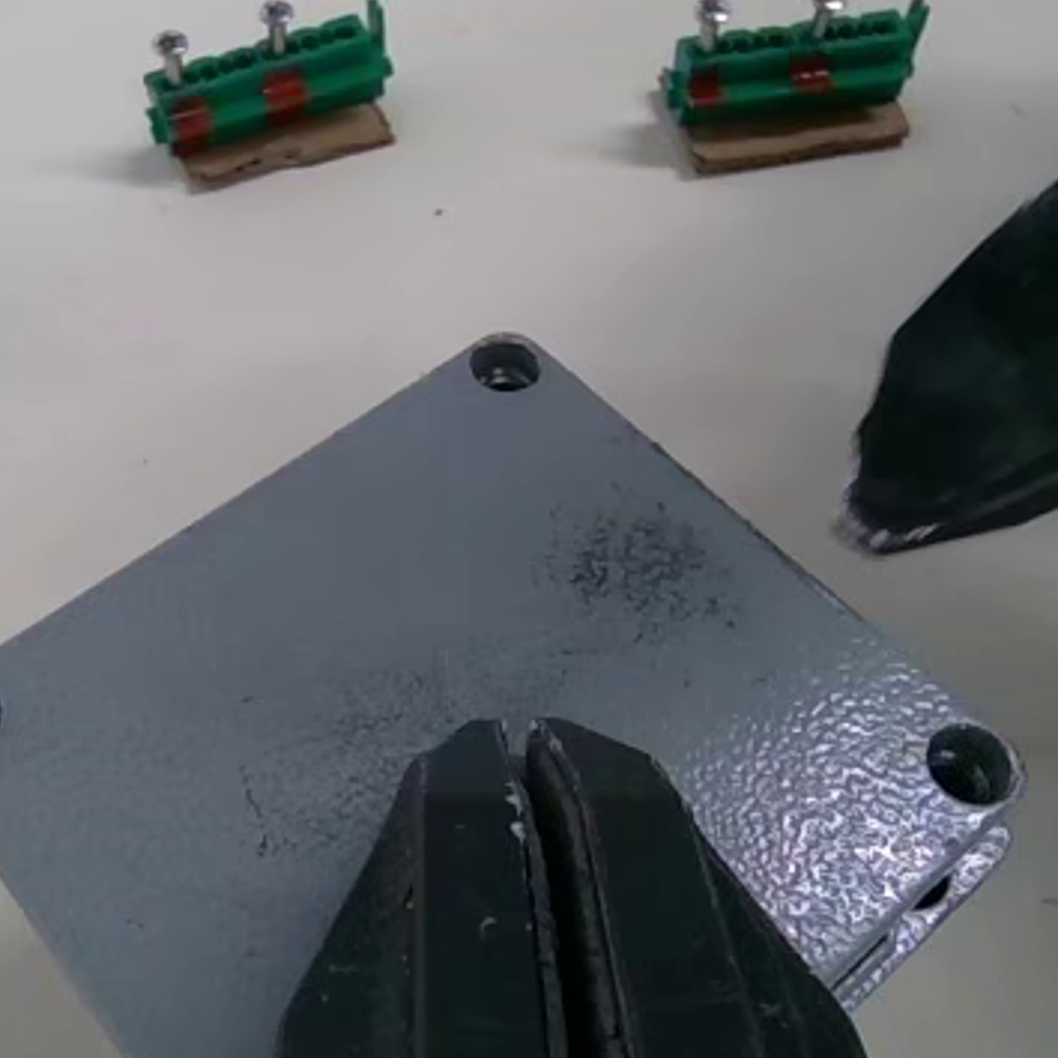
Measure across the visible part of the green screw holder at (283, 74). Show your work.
Actual size: about 4.8 cm
Opposite edges: (149, 113), (384, 45)
Size in the image = sqrt((384 - 149)^2 + (113 - 45)^2) = 245 px
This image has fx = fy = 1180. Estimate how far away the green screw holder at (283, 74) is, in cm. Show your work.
Depth = focal length * actual size / size in the image = 1180 * 4.8 / 245 = 23.1 cm
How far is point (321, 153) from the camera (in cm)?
23.0
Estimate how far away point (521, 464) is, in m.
0.12
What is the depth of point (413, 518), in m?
0.12
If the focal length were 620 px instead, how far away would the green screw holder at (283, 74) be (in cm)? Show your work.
Depth = focal length * actual size / size in the image = 620 * 4.8 / 245 = 12.1 cm
